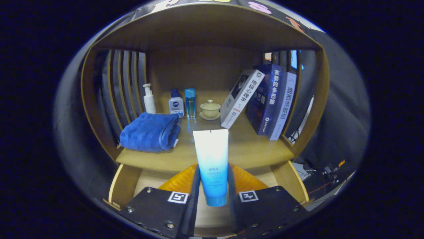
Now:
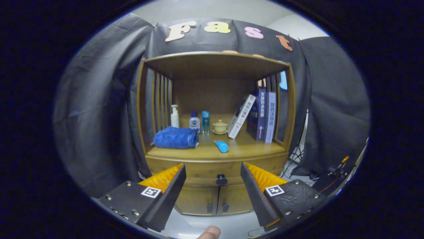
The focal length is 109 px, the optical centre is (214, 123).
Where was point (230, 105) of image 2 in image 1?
[225, 80]
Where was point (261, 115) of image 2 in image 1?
[271, 102]
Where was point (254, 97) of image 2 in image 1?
[263, 75]
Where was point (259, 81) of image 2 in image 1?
[268, 53]
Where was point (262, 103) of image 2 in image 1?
[275, 85]
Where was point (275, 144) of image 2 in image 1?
[282, 144]
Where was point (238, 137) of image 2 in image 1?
[234, 126]
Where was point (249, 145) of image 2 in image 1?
[248, 143]
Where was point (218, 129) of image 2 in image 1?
[207, 113]
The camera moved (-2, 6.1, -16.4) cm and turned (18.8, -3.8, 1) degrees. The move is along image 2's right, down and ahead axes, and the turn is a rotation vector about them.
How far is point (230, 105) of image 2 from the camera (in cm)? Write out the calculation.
In image 1: (225, 80)
Lens distortion: too large to triangulate
Depth by eye ≈ 65.4 cm
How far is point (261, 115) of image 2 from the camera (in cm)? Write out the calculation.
In image 1: (271, 102)
Lens distortion: too large to triangulate
Depth by eye ≈ 44.9 cm
